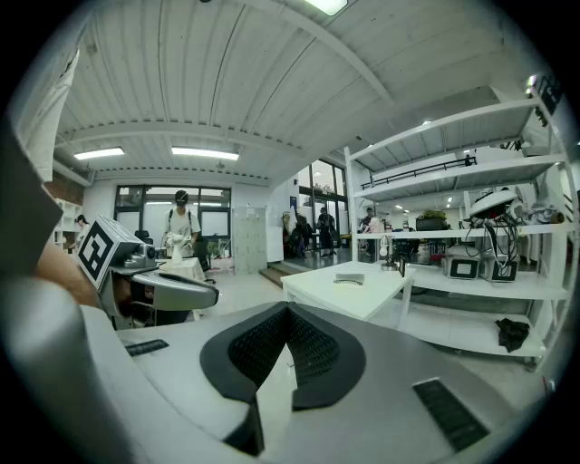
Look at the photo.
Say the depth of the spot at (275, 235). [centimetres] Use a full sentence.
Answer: The camera sees the spot at (275, 235) at a depth of 394.5 cm.
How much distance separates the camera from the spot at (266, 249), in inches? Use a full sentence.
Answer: Looking through the camera, the spot at (266, 249) is about 149.4 in away.
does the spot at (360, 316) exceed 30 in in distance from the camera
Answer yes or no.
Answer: No
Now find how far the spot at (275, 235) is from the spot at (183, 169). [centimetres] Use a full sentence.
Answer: A string stretched from the spot at (183, 169) to the spot at (275, 235) would measure 315.9 cm.
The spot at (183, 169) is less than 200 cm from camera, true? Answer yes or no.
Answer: No
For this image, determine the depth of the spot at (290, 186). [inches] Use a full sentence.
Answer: From the viewpoint of this photo, the spot at (290, 186) is 183.0 in away.
